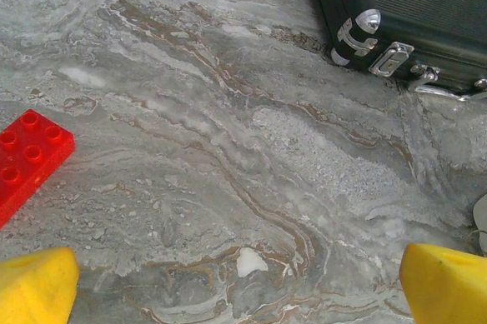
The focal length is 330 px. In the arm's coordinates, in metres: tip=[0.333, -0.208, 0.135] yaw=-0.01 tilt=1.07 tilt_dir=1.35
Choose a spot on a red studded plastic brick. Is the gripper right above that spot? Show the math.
Red studded plastic brick: pixel (12, 166)
Spot straight below the gripper: (166, 309)
Error right in the image ≈ -0.096 m
Error up in the image ≈ 0.063 m
Image right, in the arm's axes = (cos(yaw), sin(yaw)) = (cos(-0.01), sin(-0.01)) = (1.000, -0.010)
Image up, in the arm's axes = (-sin(yaw), cos(yaw)) = (0.010, 1.000)
Move = error right * image right + error up * image up = -0.096 * (1.000, -0.010) + 0.063 * (0.010, 1.000) = (-0.095, 0.064) m
Goal = tip + move = (0.333, -0.208) + (-0.095, 0.064) = (0.238, -0.144) m
Distance to move = sqrt((-0.095)^2 + 0.064^2) = 0.115 m
Lined up (within 0.02 m)? 0.115 >= 0.02, so no
